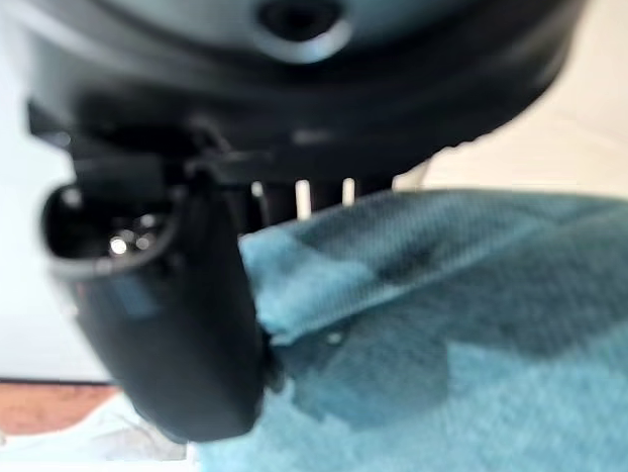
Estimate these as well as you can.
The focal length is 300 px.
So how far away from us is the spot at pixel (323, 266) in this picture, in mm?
Estimated at 101 millimeters.
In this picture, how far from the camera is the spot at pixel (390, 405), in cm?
Approximately 9.4 centimeters.
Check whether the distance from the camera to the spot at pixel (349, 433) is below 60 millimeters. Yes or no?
No.
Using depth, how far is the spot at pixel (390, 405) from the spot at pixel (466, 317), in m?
That's roughly 0.037 meters.
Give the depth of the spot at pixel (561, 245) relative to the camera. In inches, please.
That's 3.7 inches.
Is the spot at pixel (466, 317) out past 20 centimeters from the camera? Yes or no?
No.
